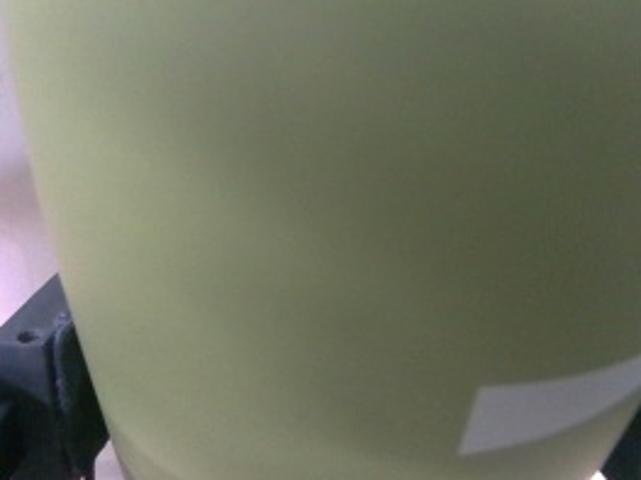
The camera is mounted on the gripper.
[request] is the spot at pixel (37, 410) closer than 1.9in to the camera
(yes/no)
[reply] No
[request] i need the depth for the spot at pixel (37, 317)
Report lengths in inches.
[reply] 2.7in
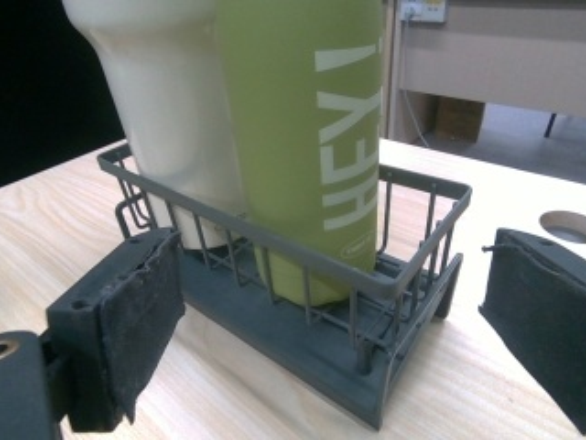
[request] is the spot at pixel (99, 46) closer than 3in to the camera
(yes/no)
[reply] No
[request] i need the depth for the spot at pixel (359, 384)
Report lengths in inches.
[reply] 8.5in
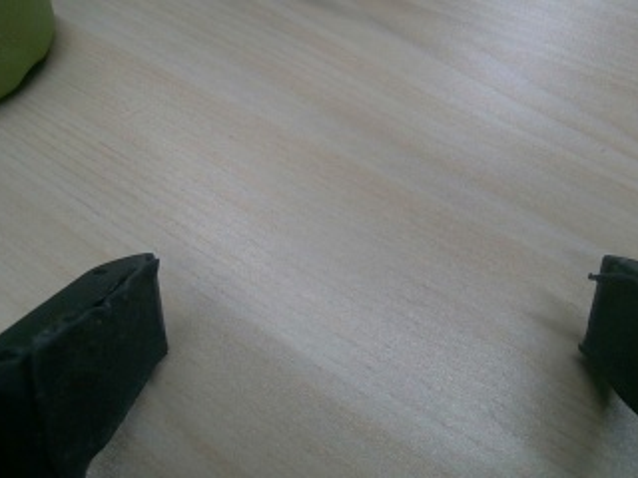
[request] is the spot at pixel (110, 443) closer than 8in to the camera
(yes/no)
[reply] Yes
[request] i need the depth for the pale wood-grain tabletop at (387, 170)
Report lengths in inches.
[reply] 4.7in
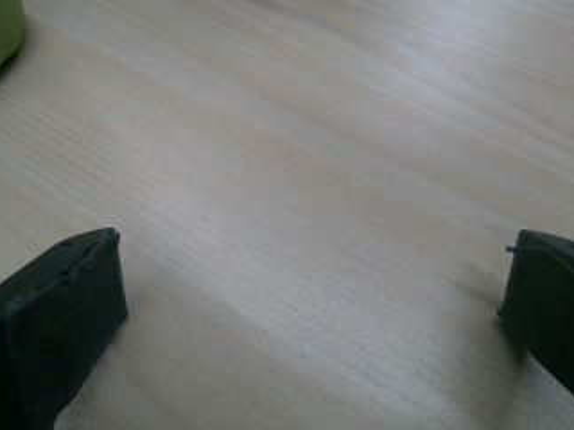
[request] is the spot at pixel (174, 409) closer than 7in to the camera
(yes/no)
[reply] Yes
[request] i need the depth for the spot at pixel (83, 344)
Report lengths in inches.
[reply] 2.7in
